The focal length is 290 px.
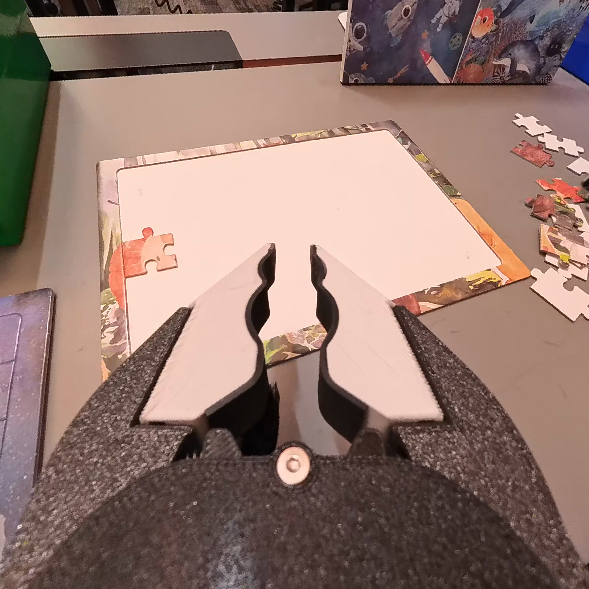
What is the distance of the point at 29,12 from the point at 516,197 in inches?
80.91

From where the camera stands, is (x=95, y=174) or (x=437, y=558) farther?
(x=95, y=174)

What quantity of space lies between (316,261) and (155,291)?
12.4 centimetres

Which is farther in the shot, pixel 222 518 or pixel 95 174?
pixel 95 174

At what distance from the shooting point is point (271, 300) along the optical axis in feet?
0.652

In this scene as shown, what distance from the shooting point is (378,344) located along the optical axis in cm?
8.2

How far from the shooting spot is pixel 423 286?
0.212 meters

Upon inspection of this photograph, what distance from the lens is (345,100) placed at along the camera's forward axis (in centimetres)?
32.9

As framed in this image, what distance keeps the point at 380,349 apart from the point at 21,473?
0.177m

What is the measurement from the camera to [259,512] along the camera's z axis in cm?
4.8

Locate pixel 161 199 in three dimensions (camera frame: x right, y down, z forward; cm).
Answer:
(-10.8, -7.8, 23.5)

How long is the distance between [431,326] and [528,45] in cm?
41.7

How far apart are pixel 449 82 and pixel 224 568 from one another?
19.50 inches

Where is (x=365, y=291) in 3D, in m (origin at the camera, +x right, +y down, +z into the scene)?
(0.025, -0.002, 0.101)

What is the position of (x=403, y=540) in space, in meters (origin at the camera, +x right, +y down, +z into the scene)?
(0.016, 0.036, 0.045)

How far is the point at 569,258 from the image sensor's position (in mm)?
232

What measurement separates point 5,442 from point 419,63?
1.640 ft

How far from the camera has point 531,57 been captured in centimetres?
35.4

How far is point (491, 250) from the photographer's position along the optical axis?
23.3 centimetres

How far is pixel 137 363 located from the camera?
77 mm
